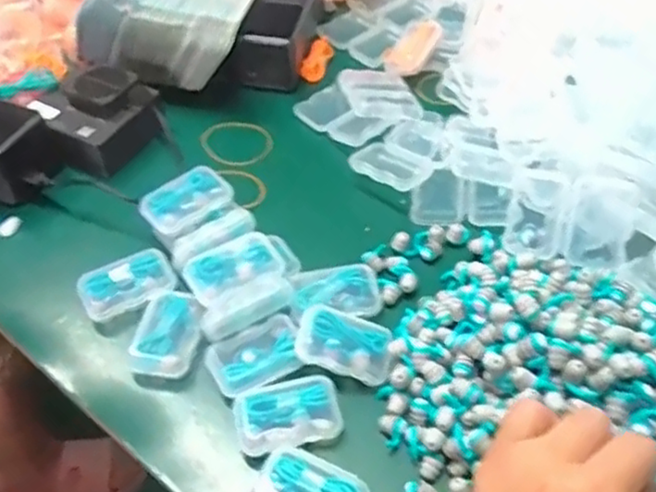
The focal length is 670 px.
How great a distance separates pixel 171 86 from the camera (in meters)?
0.546

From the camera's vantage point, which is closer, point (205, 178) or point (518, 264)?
point (518, 264)

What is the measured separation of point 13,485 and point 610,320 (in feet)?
3.192

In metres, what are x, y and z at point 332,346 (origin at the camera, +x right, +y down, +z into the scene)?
(0.003, 0.056, 0.379)

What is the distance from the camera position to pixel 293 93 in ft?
1.867

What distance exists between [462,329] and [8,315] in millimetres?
293

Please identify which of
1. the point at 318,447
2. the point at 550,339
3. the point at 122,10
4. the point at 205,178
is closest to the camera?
the point at 550,339

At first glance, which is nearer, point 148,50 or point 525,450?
point 525,450

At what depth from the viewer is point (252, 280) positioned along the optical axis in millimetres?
400

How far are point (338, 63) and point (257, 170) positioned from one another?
0.387ft

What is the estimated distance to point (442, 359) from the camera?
1.206 ft

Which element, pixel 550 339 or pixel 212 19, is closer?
pixel 550 339

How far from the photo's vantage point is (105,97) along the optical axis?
49.5 centimetres

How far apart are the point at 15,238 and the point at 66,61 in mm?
190

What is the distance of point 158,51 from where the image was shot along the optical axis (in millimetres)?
547

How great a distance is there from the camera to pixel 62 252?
0.468 metres

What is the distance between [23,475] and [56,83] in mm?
721

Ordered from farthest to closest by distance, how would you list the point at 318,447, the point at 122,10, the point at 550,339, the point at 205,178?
1. the point at 122,10
2. the point at 205,178
3. the point at 318,447
4. the point at 550,339

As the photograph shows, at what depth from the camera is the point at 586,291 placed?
37.2cm

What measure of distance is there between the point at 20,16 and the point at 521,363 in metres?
0.507

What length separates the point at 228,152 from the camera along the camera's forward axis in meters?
0.524

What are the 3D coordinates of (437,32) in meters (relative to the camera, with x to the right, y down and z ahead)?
(0.092, -0.180, 0.565)

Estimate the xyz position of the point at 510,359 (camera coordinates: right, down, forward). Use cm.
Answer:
(9.3, 5.8, 33.9)
